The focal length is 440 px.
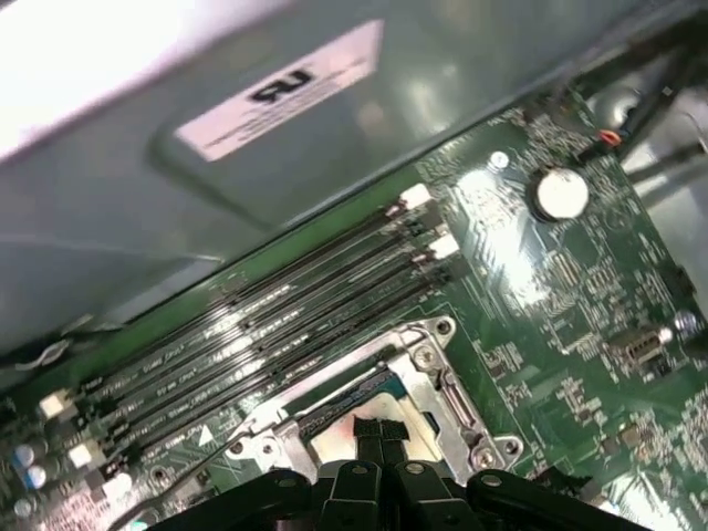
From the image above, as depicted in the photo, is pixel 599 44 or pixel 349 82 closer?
pixel 349 82

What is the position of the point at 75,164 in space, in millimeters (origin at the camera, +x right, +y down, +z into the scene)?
(-33, -13, 51)

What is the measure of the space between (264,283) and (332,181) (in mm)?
53

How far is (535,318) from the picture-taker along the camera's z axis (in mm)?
177

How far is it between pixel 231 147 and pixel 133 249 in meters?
0.04

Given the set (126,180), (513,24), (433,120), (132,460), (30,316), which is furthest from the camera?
(132,460)

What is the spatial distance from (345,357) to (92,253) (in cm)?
10.7

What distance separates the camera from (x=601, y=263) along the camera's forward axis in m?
0.18

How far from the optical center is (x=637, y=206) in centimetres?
17.8

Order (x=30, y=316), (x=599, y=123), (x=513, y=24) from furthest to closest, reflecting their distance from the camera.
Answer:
(x=599, y=123), (x=30, y=316), (x=513, y=24)

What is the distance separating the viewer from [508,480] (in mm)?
106

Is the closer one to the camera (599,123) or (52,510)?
(52,510)

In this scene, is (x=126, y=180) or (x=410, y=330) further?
(x=410, y=330)

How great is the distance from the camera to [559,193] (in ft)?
0.56

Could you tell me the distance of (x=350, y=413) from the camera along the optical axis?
0.549 ft

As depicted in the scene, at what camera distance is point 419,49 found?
74 millimetres

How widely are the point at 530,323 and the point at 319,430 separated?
0.09 meters

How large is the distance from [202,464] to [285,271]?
3.28 inches

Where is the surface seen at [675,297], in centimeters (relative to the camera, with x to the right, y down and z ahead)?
(13.3, 1.0, 17.8)

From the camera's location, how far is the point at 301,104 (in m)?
0.07

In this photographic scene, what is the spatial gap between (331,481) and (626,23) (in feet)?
0.54

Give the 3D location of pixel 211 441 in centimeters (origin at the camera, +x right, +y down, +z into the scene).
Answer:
(-5.6, 6.7, 17.3)

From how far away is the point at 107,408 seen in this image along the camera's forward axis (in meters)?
0.17
